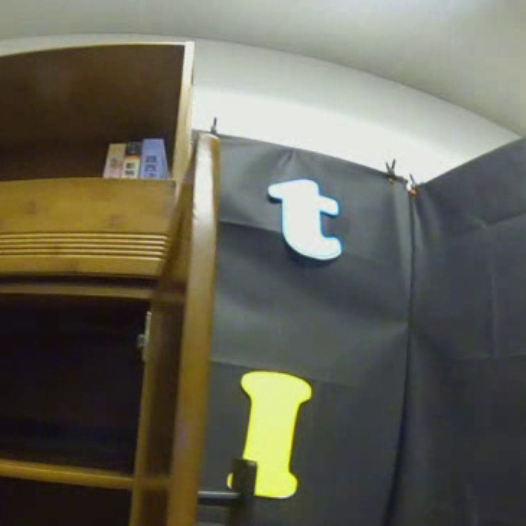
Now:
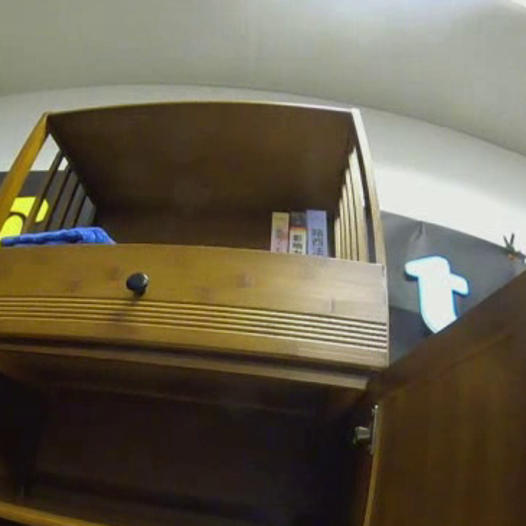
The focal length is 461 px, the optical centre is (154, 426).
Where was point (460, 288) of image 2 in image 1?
[329, 209]
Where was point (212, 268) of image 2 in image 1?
[6, 200]
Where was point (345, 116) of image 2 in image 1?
[177, 49]
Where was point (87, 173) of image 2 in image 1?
out of view
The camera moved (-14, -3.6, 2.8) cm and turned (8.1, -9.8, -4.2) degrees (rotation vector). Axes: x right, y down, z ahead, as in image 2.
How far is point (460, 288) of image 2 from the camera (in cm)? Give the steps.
In image 1: (329, 209)
Lens distortion: too large to triangulate
Depth by eye: about 96.5 cm
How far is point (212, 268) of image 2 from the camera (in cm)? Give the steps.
In image 1: (6, 200)
Lens distortion: too large to triangulate
Depth by eye: about 51.4 cm
